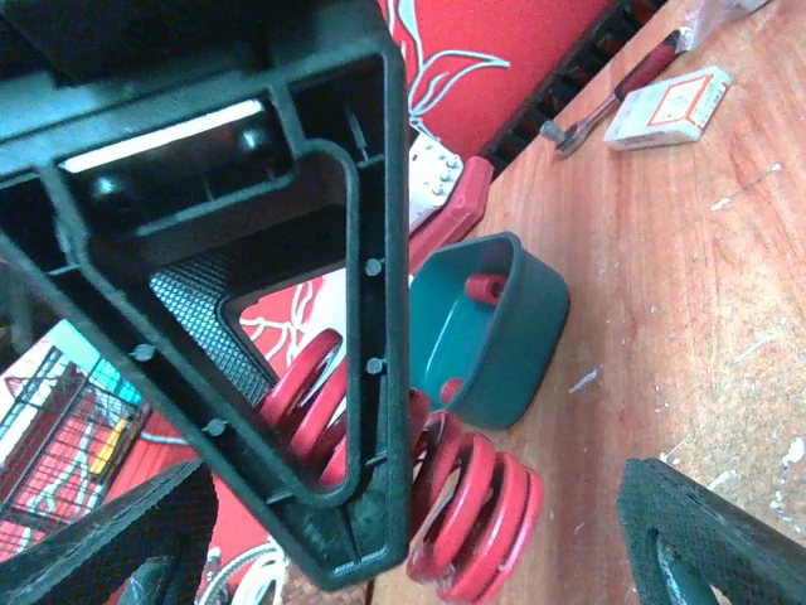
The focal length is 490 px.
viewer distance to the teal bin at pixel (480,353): 13.7 in
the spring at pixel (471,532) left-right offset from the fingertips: right by 0.4 in
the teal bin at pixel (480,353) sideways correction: right by 1.8 in
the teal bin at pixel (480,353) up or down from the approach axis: down
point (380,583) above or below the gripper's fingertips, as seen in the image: below
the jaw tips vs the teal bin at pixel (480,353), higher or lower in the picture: lower
